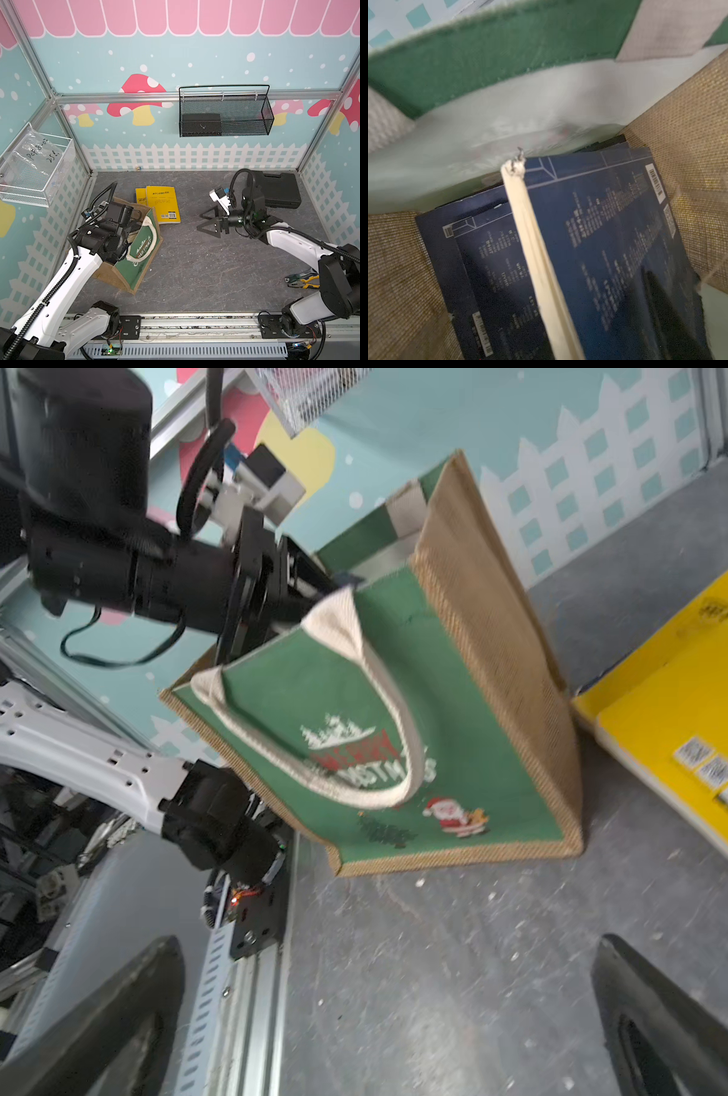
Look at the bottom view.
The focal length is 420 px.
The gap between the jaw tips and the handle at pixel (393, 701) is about 16.4 cm.
